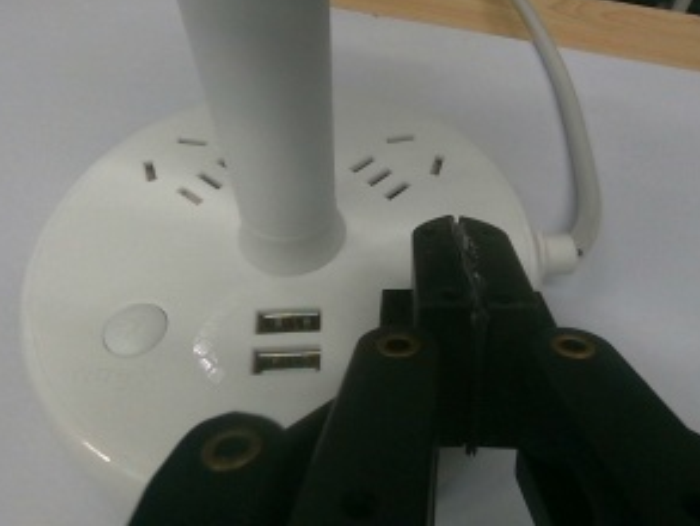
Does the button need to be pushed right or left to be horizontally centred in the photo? right
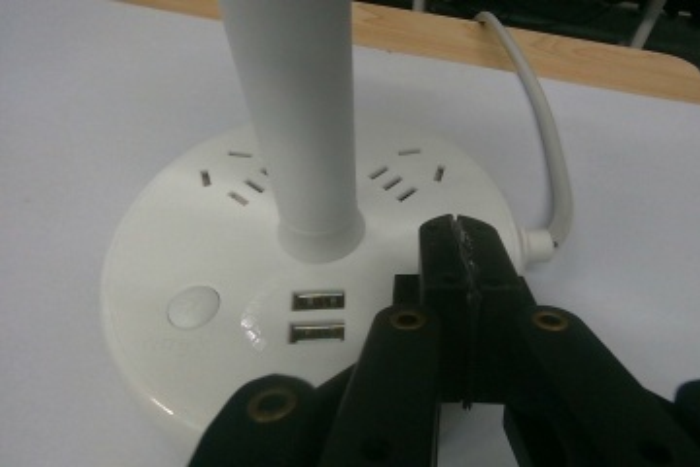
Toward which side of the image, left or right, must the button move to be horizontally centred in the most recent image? right
